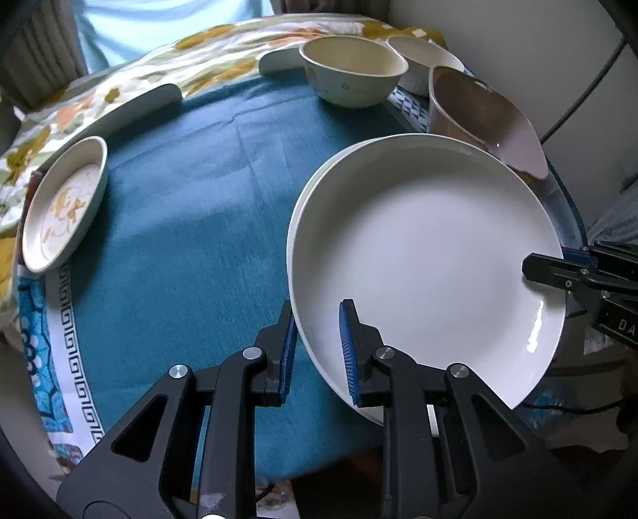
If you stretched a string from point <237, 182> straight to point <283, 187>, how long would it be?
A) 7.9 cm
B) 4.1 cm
B
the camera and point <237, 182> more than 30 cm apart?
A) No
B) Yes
A
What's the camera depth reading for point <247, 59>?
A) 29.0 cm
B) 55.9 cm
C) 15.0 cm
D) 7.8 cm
B
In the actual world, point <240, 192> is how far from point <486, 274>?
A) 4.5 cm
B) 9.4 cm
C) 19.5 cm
C
